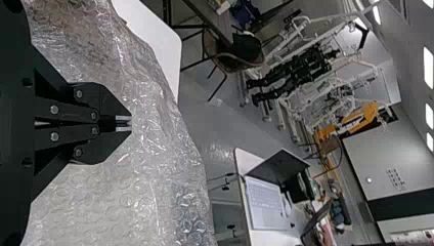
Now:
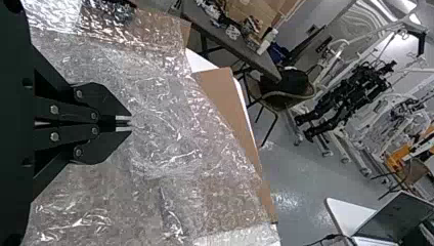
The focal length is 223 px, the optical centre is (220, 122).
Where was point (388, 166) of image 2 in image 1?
[315, 138]
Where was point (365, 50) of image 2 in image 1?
[325, 32]
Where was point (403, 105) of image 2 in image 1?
[338, 89]
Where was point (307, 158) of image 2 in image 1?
[248, 119]
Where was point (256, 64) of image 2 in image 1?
[212, 23]
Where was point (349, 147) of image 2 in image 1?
[288, 116]
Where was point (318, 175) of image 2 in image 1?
[254, 135]
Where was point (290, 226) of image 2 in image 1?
[217, 170]
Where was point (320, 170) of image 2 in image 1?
[257, 131]
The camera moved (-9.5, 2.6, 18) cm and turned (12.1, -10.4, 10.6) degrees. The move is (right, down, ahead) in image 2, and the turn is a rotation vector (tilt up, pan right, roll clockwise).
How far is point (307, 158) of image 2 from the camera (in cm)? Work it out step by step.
In image 1: (248, 119)
Lens distortion: small
Without the rotation = (248, 119) rotated by (-12.1, 10.4, -10.6) degrees = (295, 158)
Disparity in x = 295 - 307 = -12 px
Pixels from centre = 295 - 220 = 75 px
Depth = (focal length * move right - pixels from centre * move ahead) / disparity = (223 * (-9.5) - 75 * 18) / (-12) = (-2118.5 - 1350) / (-12) = -3468.5 / (-12) = 289.0 cm
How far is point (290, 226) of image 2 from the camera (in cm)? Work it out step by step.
In image 1: (217, 170)
Lens distortion: small
Without the rotation = (217, 170) rotated by (-12.1, 10.4, -10.6) degrees = (273, 219)
Disparity in x = 273 - 290 = -17 px
Pixels from centre = 273 - 220 = 53 px
Depth = (focal length * move right - pixels from centre * move ahead) / disparity = (223 * (-9.5) - 53 * 18) / (-17) = (-2118.5 - 954) / (-17) = -3072.5 / (-17) = 180.7 cm
